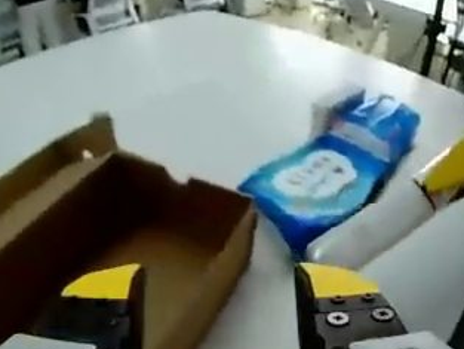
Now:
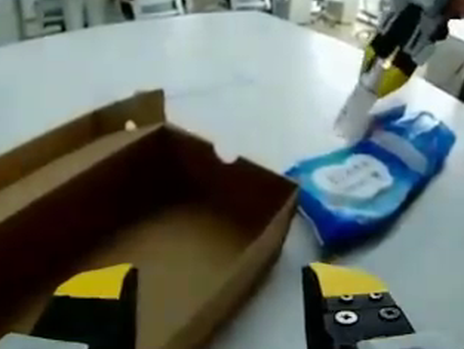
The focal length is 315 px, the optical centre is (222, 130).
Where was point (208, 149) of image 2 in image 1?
[160, 172]
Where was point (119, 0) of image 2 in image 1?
[73, 16]
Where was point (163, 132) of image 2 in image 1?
[116, 160]
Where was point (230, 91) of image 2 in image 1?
[186, 100]
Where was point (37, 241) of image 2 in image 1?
[14, 285]
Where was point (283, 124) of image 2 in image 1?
[241, 127]
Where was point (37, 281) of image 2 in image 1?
[23, 321]
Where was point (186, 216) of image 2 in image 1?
[152, 238]
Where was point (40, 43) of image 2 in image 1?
out of view
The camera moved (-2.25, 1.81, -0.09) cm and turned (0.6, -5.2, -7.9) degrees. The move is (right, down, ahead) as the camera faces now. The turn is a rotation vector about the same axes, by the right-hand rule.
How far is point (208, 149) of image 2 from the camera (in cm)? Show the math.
Match in image 1: (160, 172)
Lens distortion: small
With the camera's turn undone = (160, 172) rotated by (-0.6, 5.2, 7.9) degrees = (184, 168)
Parallax in x = 184 − 208 = -24 px
Pixels from centre = 184 − 222 = -38 px
Depth = (focal length × move right − pixels from centre × move ahead) / parallax = (315 × (-2.25) − (-38) × (-0.09)) / (-24) = (-708.75 − 3.42) / (-24) = -712.17 / (-24) = 29.7 cm
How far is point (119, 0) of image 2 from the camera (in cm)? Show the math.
Match in image 1: (73, 16)
Lens distortion: too large to triangulate
Estimated depth ≈ 259.8 cm
